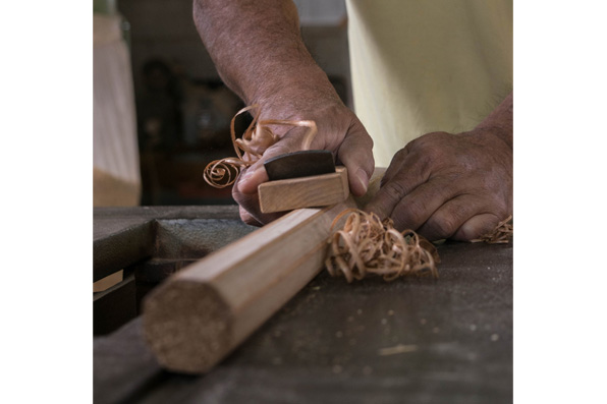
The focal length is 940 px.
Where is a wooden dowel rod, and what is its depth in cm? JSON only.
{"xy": [238, 287], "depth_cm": 58.5}
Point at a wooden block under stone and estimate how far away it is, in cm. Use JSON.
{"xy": [304, 191], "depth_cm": 79.0}
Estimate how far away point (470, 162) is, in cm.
100.2
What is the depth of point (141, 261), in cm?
107.2
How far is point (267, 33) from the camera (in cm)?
113.2
